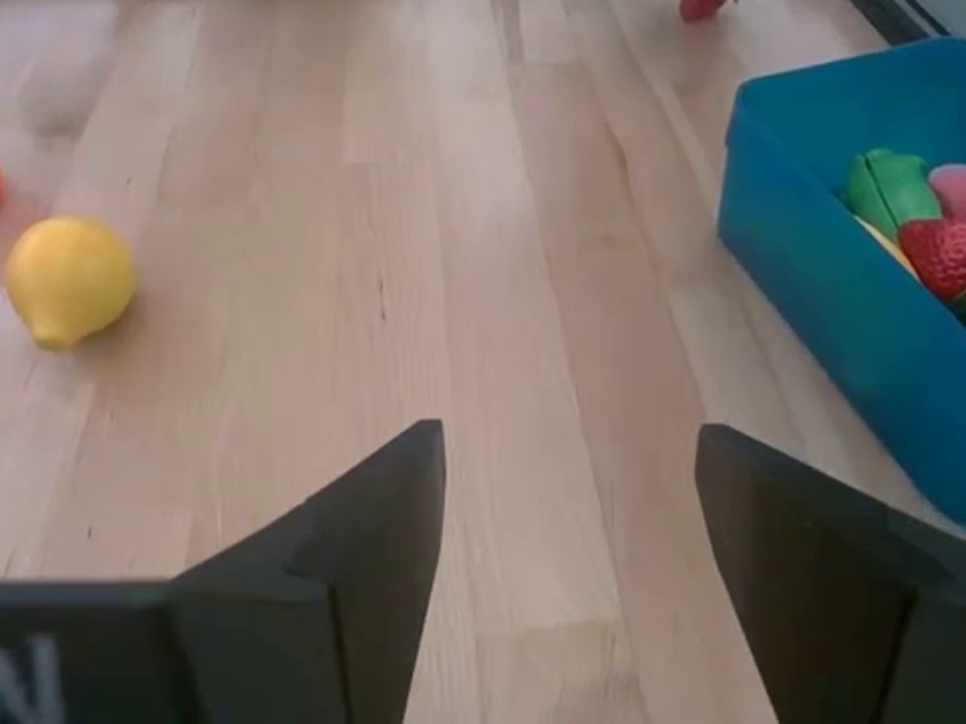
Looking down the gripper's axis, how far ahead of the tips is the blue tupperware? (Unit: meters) In the pointing direction, the distance still to close between the jaws and the blue tupperware is 0.223 m.
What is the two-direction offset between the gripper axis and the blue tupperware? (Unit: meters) The planar move that aligns the end effector with the blue tupperware is 0.187 m right and 0.062 m up.
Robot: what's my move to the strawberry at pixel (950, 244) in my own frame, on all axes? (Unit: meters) Getting the fingertips onto the strawberry at pixel (950, 244) requires moving 0.153 m right, 0.011 m up and 0.142 m forward.
